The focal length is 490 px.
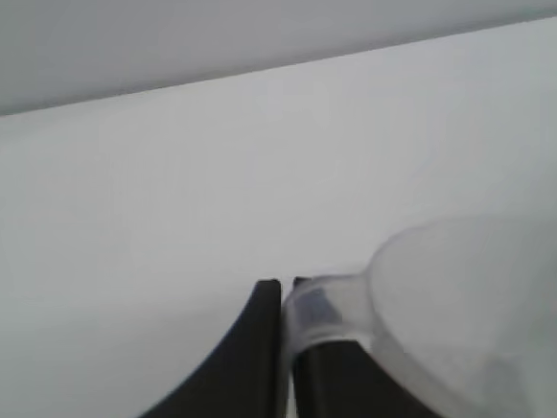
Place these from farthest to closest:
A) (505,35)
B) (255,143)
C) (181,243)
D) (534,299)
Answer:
(505,35) > (255,143) > (181,243) > (534,299)

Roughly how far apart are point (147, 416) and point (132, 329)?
0.467 feet

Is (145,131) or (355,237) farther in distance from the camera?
(145,131)

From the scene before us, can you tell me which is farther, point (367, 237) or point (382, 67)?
point (382, 67)

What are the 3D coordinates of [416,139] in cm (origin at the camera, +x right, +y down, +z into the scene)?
(7.7, -3.9, 27.5)

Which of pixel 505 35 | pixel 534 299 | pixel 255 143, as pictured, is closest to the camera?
pixel 534 299

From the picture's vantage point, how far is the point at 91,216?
260mm

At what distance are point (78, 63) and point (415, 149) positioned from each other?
244 mm

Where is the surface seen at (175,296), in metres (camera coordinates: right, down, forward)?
(-0.044, 0.037, 0.212)

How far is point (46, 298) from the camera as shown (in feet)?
0.725

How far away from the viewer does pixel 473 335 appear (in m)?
0.184

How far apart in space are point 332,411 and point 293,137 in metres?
0.234

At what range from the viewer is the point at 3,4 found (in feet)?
1.057

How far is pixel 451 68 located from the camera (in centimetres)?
33.1

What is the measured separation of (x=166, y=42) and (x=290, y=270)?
218 millimetres

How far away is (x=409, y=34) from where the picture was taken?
14.83 inches

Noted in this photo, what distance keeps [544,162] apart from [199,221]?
17.4 centimetres

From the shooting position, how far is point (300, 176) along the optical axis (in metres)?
0.263

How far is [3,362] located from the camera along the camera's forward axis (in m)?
0.199

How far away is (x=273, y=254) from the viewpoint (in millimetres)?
223

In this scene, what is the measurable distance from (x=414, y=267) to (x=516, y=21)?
0.271 m

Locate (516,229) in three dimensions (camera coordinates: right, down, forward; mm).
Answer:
(104, 9, 217)

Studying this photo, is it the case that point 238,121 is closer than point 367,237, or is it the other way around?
point 367,237
